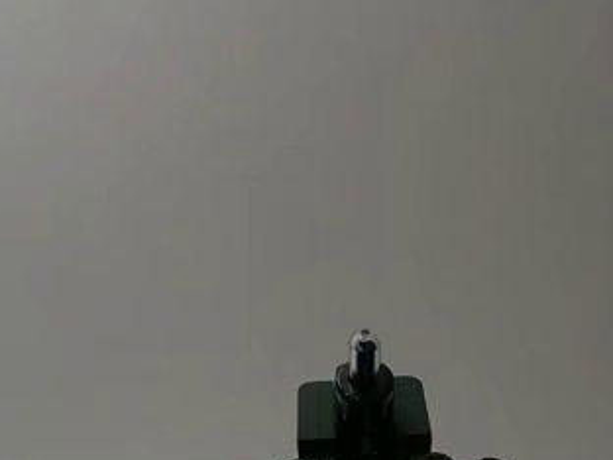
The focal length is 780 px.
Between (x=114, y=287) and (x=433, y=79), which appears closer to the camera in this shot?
(x=433, y=79)

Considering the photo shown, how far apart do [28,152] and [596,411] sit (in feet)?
1.408

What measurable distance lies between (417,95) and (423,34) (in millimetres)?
37

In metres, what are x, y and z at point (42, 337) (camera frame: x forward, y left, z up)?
(0.631, 0.209, -0.084)

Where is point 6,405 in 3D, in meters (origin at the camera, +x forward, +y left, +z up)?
(0.679, 0.253, -0.148)

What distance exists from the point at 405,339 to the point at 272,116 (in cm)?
17.7

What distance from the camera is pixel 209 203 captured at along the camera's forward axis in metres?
0.532

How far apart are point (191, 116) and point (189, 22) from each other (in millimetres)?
62

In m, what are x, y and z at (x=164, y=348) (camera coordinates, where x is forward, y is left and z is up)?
(0.603, 0.108, -0.089)

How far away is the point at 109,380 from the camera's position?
0.635 meters

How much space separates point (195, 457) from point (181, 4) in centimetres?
36.5

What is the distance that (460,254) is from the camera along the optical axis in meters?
0.492

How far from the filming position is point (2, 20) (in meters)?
0.511

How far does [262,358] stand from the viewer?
57.9 centimetres

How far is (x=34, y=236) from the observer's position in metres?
0.589

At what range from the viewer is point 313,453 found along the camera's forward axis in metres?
0.158

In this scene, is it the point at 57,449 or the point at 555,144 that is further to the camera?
the point at 57,449

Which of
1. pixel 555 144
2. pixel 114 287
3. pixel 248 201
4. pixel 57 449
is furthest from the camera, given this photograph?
pixel 57 449

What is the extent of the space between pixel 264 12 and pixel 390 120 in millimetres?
100

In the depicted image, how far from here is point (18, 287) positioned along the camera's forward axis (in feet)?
2.020

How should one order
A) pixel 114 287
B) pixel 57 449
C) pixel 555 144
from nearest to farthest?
pixel 555 144 → pixel 114 287 → pixel 57 449

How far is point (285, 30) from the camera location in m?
0.461

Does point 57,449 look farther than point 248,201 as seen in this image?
Yes
